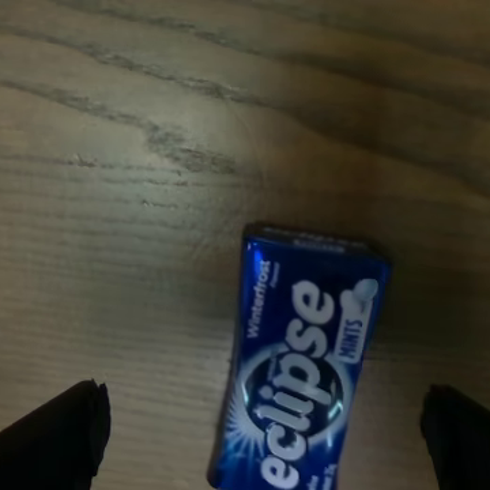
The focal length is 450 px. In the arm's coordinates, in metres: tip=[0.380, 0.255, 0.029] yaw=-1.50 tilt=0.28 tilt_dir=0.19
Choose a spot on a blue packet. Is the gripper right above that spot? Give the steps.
Blue packet: pixel (308, 355)
Spot straight below the gripper: (275, 356)
Gap right in the picture ≈ 0.009 m
Gap up in the picture ≈ 0.000 m
Picture right, in the arm's axes = (cos(yaw), sin(yaw)) = (cos(-1.50), sin(-1.50)) = (0.071, -0.997)
Picture up, in the arm's axes = (-sin(yaw), cos(yaw)) = (0.997, 0.071)
Move = gap right × picture right + gap up × picture up = 0.009 × (0.071, -0.997) + 0.000 × (0.997, 0.071) = (0.001, -0.009) m
New position = tip + move = (0.380, 0.255) + (0.001, -0.009) = (0.381, 0.246) m
Length of the move = √(0.001² + (-0.009)²) = 0.009 m
Lined up (within 0.02 m)? 0.009 < 0.02, so yes
